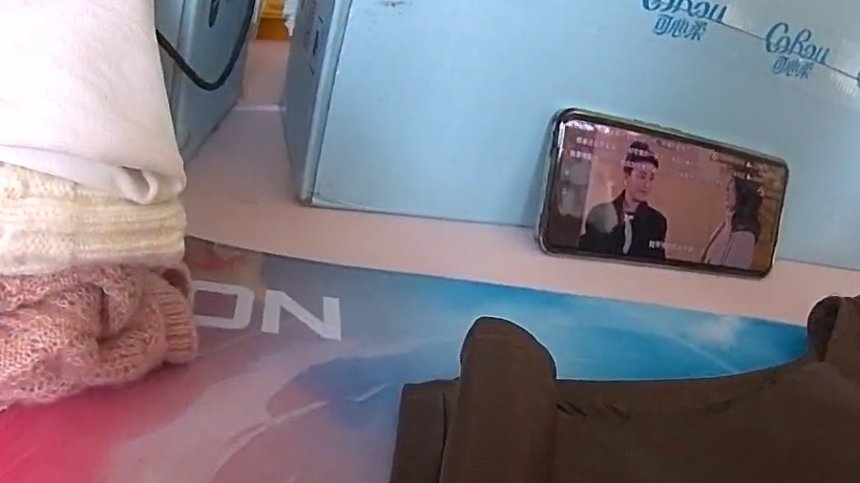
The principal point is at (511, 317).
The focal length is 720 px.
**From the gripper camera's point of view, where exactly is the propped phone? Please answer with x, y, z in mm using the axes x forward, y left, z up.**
372, -83, 74

